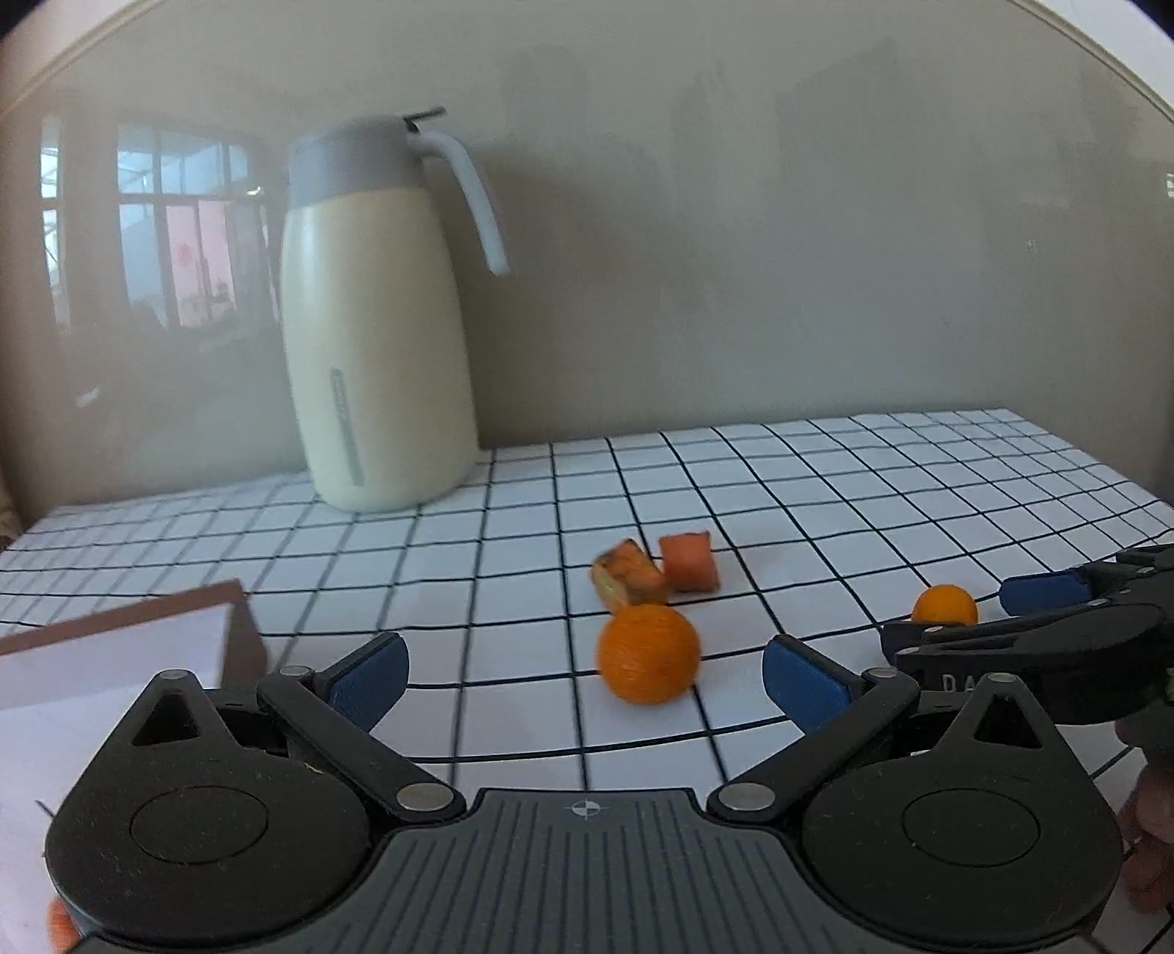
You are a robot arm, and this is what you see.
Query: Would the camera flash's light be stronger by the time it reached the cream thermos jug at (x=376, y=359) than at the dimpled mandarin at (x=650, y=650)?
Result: no
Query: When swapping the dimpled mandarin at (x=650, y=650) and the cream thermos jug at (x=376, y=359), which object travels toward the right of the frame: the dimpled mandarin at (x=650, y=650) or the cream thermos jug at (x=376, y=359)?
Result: the cream thermos jug
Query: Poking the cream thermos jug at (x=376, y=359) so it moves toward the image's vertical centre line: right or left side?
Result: left
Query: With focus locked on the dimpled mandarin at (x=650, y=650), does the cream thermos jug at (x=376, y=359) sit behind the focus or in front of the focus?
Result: behind the focus
